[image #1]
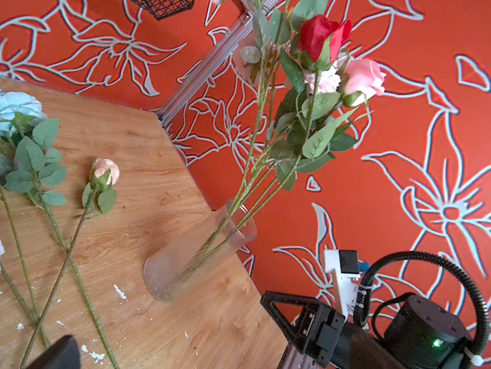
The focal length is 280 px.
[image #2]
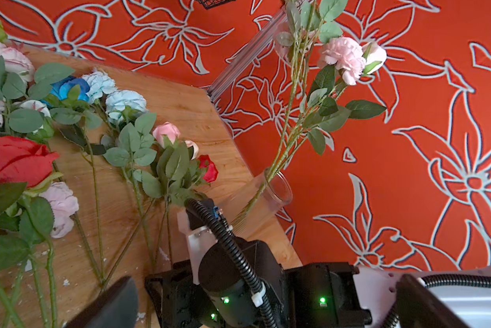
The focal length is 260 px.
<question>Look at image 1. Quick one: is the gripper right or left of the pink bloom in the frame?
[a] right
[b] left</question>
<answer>[b]</answer>
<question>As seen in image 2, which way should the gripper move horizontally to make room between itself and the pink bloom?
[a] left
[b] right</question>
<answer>[a]</answer>
